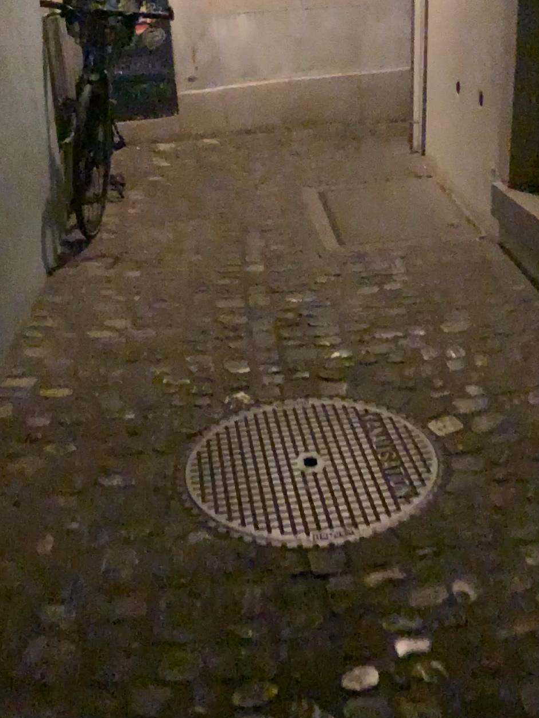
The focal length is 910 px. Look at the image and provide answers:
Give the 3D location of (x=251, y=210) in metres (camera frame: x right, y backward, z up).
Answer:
(-0.09, -4.51, 0.73)

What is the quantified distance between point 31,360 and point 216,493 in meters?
0.98

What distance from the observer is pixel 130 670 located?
1763 millimetres

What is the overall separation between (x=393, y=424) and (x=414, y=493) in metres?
0.35

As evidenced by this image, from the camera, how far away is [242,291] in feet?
11.7

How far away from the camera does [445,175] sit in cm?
467

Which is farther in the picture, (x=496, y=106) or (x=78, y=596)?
(x=496, y=106)

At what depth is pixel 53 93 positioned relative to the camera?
4040 millimetres

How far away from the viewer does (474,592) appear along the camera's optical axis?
1912mm

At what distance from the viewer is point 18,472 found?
2.42 meters

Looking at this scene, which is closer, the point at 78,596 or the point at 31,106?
the point at 78,596

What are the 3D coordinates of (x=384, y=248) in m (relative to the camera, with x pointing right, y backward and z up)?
(0.49, -3.89, 0.47)

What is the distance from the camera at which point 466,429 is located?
2.54 metres

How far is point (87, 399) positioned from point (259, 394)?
1.71 ft

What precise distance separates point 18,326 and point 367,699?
1.98m

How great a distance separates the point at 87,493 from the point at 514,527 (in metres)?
1.06

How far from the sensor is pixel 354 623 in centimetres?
186

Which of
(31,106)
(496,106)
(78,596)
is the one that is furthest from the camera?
(496,106)

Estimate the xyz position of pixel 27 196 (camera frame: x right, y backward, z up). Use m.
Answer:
(-0.89, -3.40, 0.60)

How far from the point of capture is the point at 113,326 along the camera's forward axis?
3267 millimetres

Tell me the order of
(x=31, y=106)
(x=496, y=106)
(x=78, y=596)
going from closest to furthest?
(x=78, y=596)
(x=31, y=106)
(x=496, y=106)

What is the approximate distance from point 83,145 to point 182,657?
3034 mm
